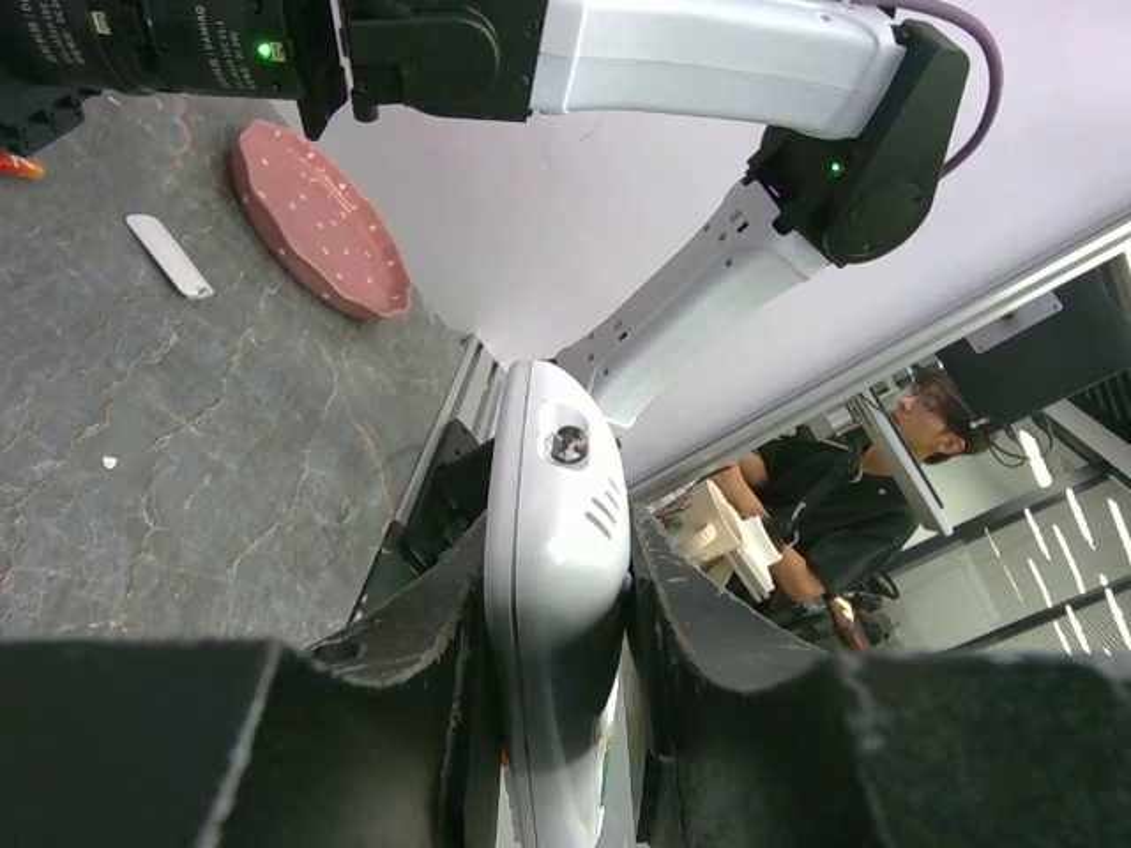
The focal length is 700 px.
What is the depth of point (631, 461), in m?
0.90
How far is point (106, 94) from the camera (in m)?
0.46
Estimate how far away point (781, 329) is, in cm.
81.7
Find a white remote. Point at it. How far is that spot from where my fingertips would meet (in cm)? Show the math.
Where the fingertips would meet: at (565, 516), depth ≈ 14.9 cm
White remote: at (182, 272), depth ≈ 42.5 cm
Forward = object depth − fingertip depth = 42.5 − 14.9 = 27.6 cm
Right of the fingertips ≈ -24.1 cm
Down from the fingertips ≈ -11.4 cm
Distance = √(forward² + right² + down²) = √(27.6² + (-24.1)² + (-11.4)²) = 38.4 cm
